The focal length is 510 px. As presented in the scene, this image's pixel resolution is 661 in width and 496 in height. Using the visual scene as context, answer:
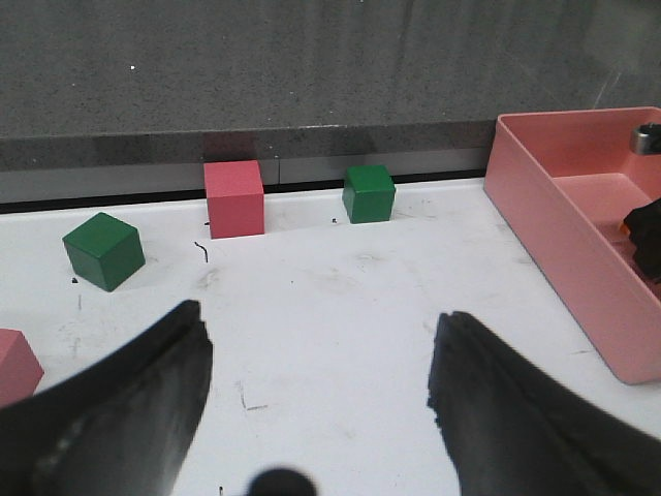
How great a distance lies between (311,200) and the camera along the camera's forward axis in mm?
620

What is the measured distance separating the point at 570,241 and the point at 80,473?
51.4 cm

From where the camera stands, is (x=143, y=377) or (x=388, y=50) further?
(x=388, y=50)

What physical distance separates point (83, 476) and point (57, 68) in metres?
0.66

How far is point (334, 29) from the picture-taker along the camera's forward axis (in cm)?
78.0

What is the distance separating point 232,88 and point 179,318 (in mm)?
558

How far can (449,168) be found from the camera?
67.2cm

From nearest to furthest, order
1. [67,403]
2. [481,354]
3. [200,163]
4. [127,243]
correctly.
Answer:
[67,403], [481,354], [127,243], [200,163]

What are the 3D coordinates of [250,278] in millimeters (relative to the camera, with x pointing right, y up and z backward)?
(-83, -55, -521)

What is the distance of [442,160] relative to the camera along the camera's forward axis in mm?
657

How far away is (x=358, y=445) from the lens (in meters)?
0.40

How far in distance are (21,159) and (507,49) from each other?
670 millimetres

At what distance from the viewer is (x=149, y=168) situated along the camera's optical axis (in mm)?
570

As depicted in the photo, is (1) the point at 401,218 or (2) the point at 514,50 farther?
(2) the point at 514,50

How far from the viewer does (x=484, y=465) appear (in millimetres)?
89

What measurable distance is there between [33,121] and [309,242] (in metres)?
0.31

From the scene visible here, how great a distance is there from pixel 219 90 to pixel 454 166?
315 mm

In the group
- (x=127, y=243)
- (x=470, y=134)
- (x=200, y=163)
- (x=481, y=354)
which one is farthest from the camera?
(x=470, y=134)

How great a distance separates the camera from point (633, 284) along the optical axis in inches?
16.95

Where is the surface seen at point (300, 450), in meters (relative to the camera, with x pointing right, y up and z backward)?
(-0.024, -0.175, -0.397)

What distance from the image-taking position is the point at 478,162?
67.4 centimetres

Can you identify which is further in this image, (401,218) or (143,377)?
(401,218)

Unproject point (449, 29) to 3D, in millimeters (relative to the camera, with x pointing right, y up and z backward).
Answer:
(190, 314, -818)
